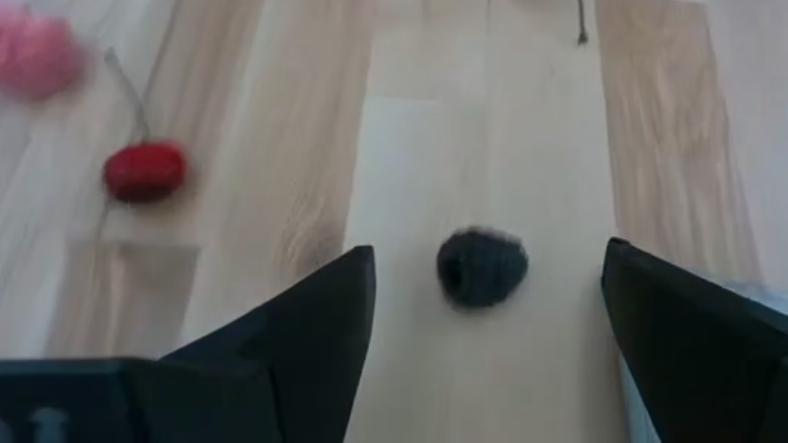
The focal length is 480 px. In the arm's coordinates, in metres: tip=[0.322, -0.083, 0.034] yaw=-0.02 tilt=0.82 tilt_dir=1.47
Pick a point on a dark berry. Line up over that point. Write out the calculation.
Dark berry: at (482, 265)
Going straight down, the gripper lands at: (469, 295)
Error right in the picture ≈ 0.003 m
Error up in the picture ≈ 0.007 m
Picture right, in the arm's axes = (cos(yaw), sin(yaw)) = (cos(-0.02), sin(-0.02)) = (1.000, -0.020)
Picture up, in the arm's axes = (-sin(yaw), cos(yaw)) = (0.020, 1.000)
Move = error right · picture right + error up · picture up = 0.003 · (1.000, -0.020) + 0.007 · (0.020, 1.000) = (0.003, 0.007) m
Goal = tip + move = (0.322, -0.083) + (0.003, 0.007) = (0.325, -0.076) m
Length of the move = √(0.003² + 0.007²) = 0.008 m
Lined up before the move (within 0.02 m)? 0.008 < 0.02, so yes
